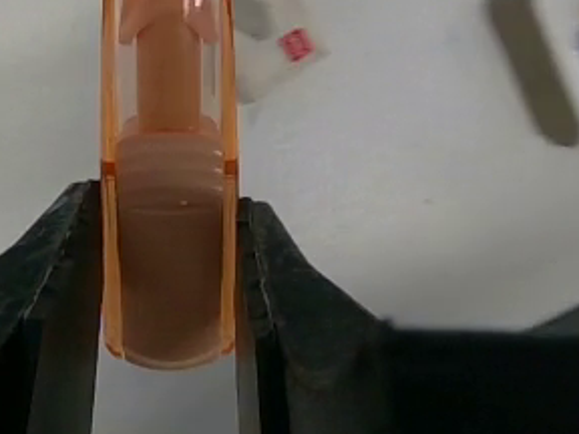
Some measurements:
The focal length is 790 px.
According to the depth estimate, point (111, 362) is 244 millimeters from the camera.
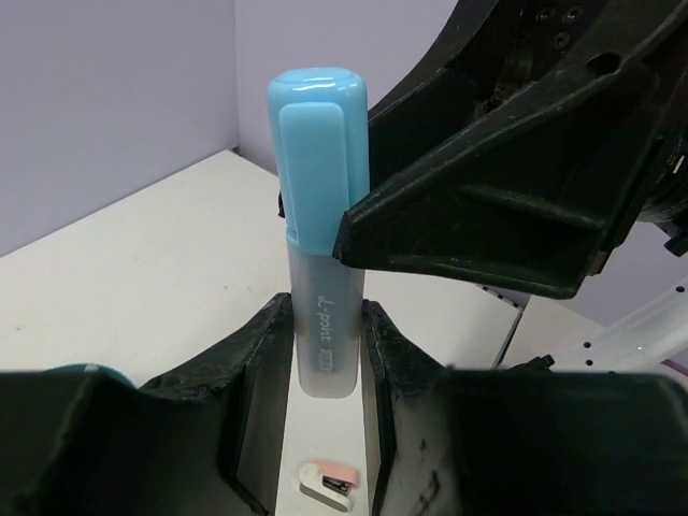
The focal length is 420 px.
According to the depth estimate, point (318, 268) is 127 millimeters from the camera.
